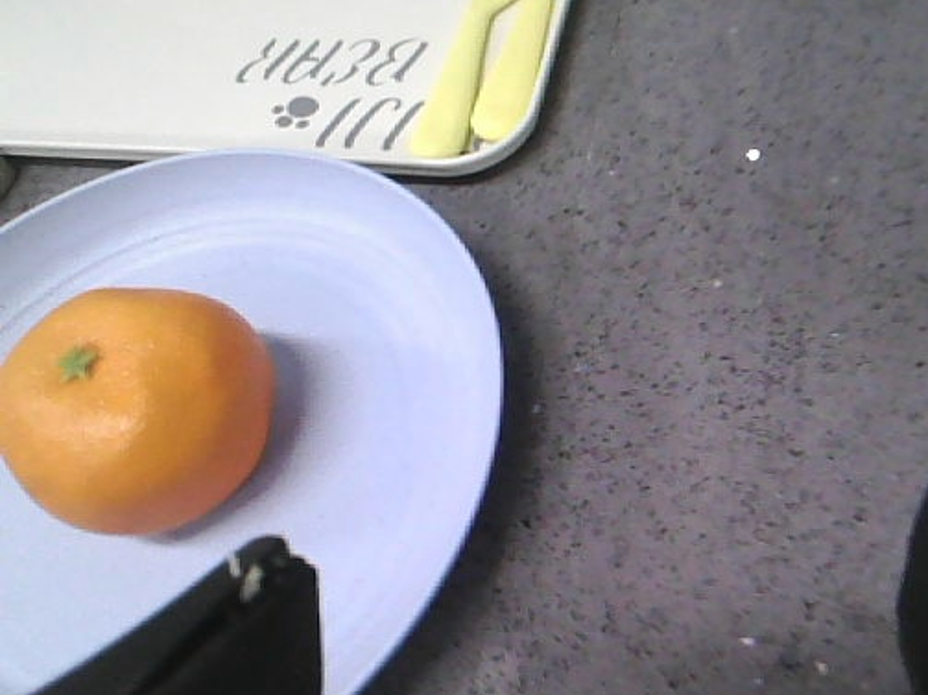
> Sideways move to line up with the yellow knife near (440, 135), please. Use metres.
0.062 metres to the left.
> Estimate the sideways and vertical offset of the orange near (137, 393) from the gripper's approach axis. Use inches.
4.9 inches to the left, 1.1 inches down.
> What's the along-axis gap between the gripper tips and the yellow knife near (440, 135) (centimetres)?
About 26.4 centimetres.
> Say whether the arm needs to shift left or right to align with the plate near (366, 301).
Left.
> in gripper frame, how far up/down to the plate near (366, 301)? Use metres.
0.026 metres down.
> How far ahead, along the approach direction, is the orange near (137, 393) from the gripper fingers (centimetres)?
About 12.6 centimetres.
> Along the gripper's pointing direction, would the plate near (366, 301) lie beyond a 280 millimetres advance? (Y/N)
N.
